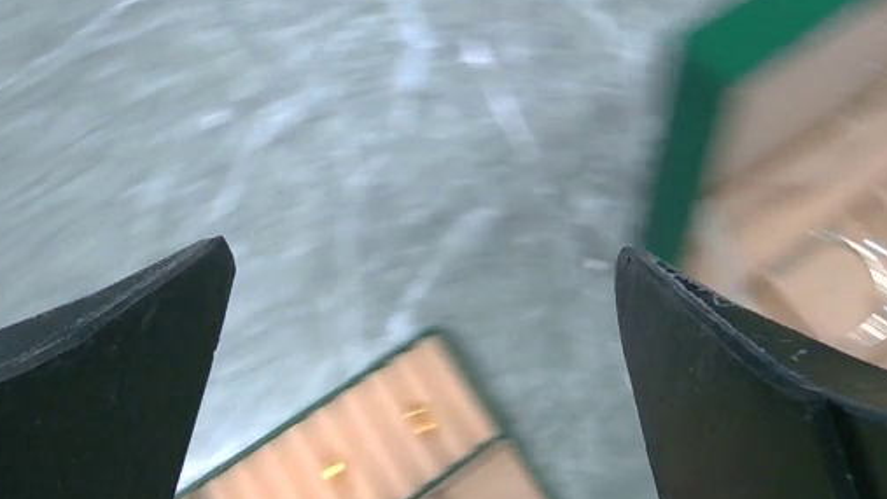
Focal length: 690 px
Is the green textured box lid @ (796, 6) positioned less than 7 cm from the arm's fingertips?
no

